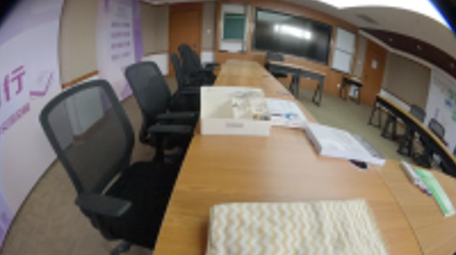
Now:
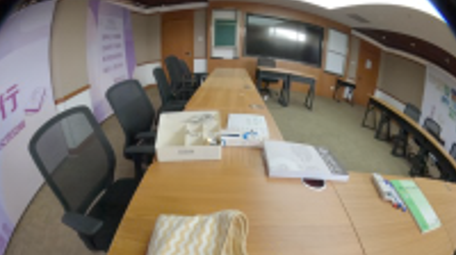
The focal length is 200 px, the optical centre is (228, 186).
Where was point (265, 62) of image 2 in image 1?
[274, 57]
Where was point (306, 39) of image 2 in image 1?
[313, 37]
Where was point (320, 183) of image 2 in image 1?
[363, 165]
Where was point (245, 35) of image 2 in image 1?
[253, 29]
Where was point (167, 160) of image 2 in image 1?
[212, 133]
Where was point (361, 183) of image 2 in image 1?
[394, 168]
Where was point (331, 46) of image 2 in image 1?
[338, 45]
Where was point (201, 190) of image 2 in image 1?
[259, 163]
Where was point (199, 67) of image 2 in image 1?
[207, 59]
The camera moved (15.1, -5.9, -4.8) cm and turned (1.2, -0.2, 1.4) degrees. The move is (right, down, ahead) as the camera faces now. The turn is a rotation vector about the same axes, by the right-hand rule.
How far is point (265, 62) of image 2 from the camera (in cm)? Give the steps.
In image 1: (274, 57)
Lens distortion: too large to triangulate
Depth: about 414.9 cm
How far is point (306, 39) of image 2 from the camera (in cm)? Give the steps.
In image 1: (313, 37)
Lens distortion: too large to triangulate
Depth: about 407.8 cm
